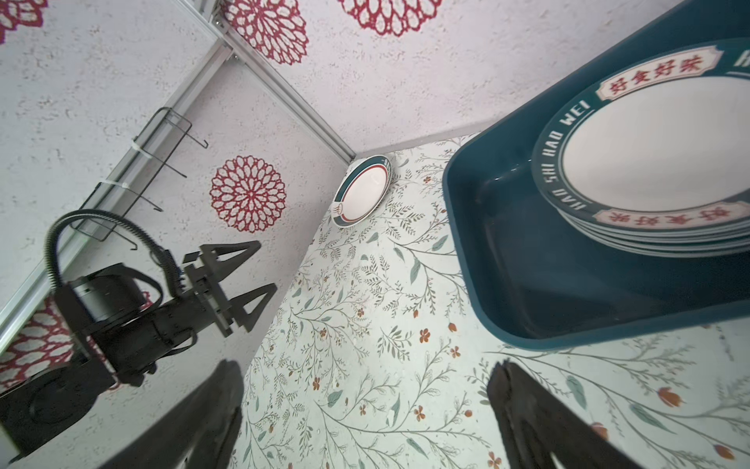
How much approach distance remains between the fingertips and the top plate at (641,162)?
Around 16.8cm forward.
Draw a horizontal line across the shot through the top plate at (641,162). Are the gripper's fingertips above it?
No.
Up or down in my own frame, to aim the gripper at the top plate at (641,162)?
You'd move up.
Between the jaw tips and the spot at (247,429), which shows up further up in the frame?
The jaw tips are further up in the frame.
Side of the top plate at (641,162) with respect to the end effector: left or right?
I'm going with right.
